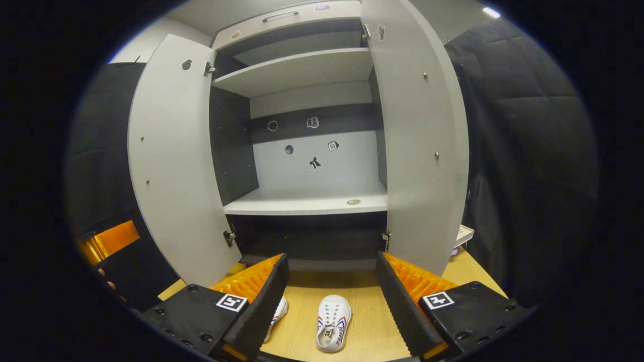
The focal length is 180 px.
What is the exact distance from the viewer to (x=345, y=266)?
1.391ft

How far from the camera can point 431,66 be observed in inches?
4.40

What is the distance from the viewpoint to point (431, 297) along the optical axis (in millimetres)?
59

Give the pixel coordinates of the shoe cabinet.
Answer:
(308, 199)

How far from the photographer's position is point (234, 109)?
545 mm

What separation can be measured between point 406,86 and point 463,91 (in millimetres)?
974

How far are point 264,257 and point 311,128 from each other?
0.540m

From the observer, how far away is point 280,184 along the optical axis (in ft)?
2.350

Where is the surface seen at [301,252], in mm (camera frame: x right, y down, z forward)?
(-68, 255, 522)

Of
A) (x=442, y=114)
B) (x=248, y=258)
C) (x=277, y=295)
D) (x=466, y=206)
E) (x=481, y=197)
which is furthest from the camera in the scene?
(x=466, y=206)

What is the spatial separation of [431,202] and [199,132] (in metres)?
0.527

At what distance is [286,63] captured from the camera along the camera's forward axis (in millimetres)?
387

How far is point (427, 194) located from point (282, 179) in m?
0.602

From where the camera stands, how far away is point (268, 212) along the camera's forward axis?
1.408ft

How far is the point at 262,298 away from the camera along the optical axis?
7.7cm

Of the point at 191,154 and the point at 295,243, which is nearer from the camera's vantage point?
the point at 191,154

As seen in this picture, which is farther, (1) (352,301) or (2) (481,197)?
(2) (481,197)

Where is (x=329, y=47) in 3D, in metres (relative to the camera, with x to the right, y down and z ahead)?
(0.020, -0.584, 0.504)

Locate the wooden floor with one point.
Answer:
(364, 333)
